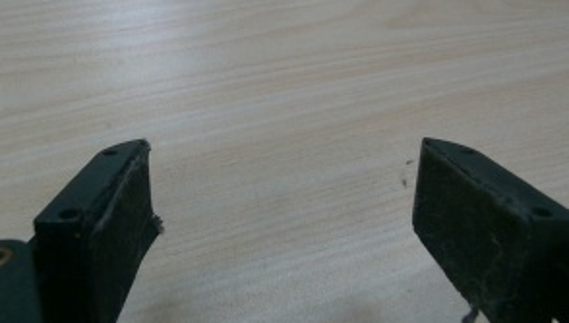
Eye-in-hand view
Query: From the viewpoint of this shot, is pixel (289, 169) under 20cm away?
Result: Yes.
